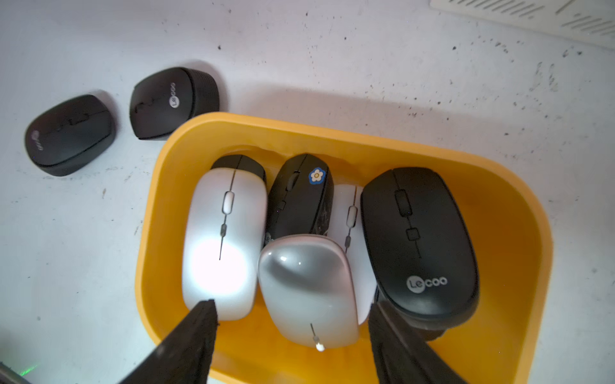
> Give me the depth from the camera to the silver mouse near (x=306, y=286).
around 13.2 cm
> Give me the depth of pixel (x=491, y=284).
around 13.9 cm
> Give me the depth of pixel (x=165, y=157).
around 15.2 cm
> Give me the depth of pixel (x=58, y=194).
around 24.9 cm
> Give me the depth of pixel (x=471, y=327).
around 14.4 cm
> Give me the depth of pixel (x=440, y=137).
around 18.5 cm
